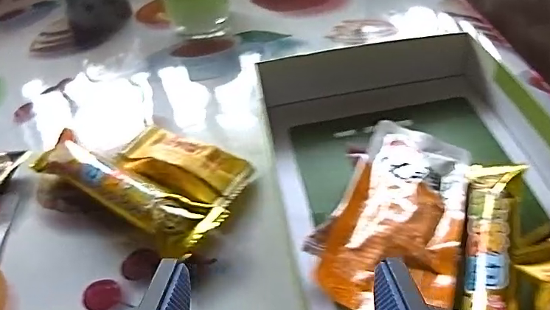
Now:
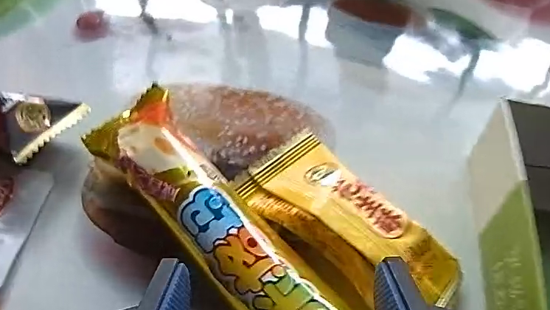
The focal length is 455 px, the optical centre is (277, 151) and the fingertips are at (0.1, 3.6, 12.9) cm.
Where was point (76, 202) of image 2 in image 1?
[34, 201]
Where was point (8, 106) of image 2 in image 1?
out of view
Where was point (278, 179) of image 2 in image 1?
[137, 151]
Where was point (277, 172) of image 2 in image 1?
[136, 148]
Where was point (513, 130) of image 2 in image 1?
[260, 77]
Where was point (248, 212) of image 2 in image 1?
[119, 166]
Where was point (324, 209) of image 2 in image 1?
[157, 153]
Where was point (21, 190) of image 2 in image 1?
[1, 205]
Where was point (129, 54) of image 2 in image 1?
[54, 121]
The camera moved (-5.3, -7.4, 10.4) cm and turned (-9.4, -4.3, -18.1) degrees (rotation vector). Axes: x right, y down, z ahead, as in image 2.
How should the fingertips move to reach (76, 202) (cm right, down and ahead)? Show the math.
Match in image 1: (34, 201)
Lens distortion: large, but it mostly cancels out here
Corrected for the turn = (34, 201) rotated by (9.4, 4.3, 18.1) degrees = (82, 56)
Disparity in y = 56 - 202 = -146 px
Pixels from centre = 56 - 151 = -95 px
Depth = (focal length * move down - pixels from centre * move ahead) / disparity = (455 * (-7.4) - (-95) * 10.4) / (-146) = (-3367 - (-988)) / (-146) = -2379 / (-146) = 16.3 cm
Right of the camera ~ -7.8 cm
Down from the camera ~ 2.0 cm
From the fingertips = (right, down, depth) - fingertips = (-7.8, 2.0, 16.3) - (0.1, 3.6, 12.9) = (-7.9, -1.6, 3.4) cm
If I closed now, would that point be between the fingertips? no
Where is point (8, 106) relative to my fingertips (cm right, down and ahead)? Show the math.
Match in image 1: out of view, so can't triangulate
Depth by eye ~ 14.8 cm
Right of the camera ~ -10.1 cm
Down from the camera ~ -1.7 cm
From the fingertips = (right, down, depth) - fingertips = (-10.1, -1.7, 14.8) - (0.1, 3.6, 12.9) = (-10.2, -5.3, 1.9) cm
If I closed now, would that point be between the fingertips? no
